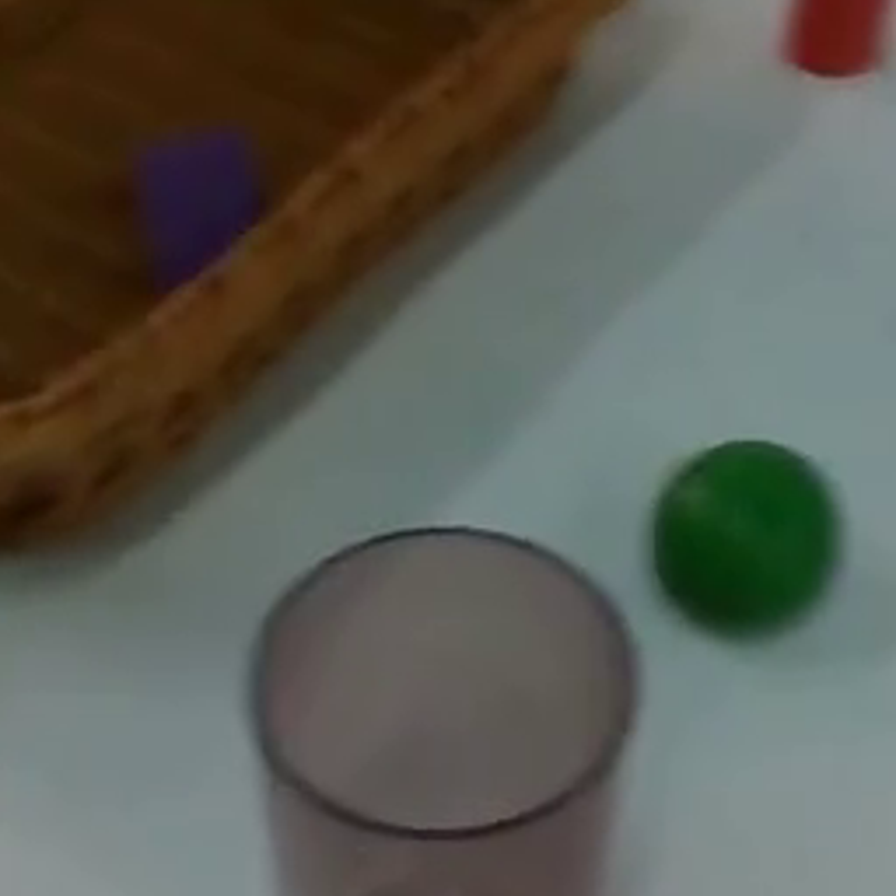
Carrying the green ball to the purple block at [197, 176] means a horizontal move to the left in the frame.
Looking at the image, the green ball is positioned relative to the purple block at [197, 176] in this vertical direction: down.
